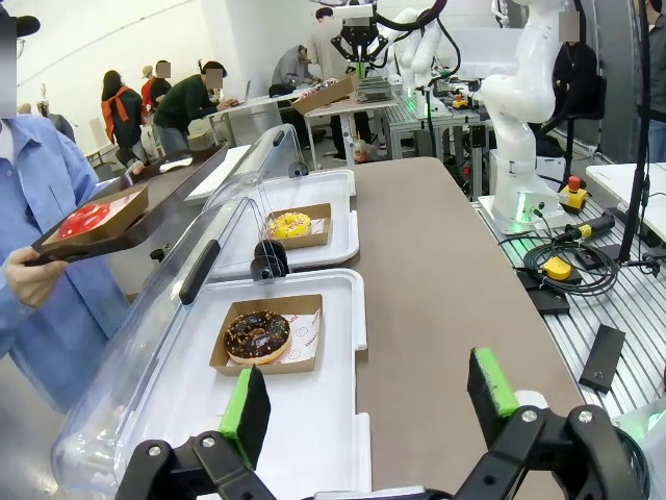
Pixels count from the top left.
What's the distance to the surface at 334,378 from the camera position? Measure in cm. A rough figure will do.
44 cm, roughly.
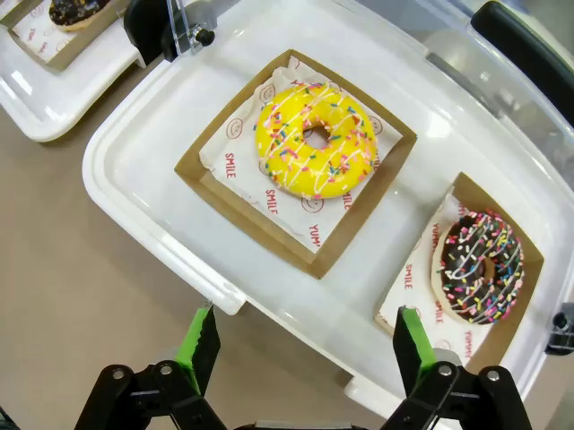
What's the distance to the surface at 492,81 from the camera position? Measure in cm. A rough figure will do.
27 cm, roughly.
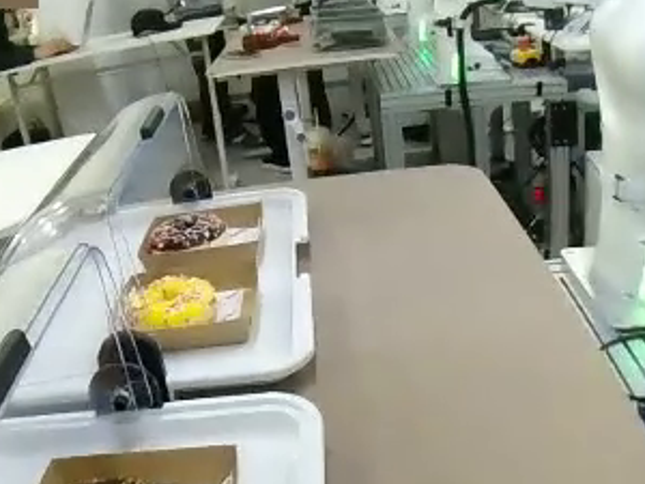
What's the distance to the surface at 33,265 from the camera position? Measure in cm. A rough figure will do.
50 cm, roughly.
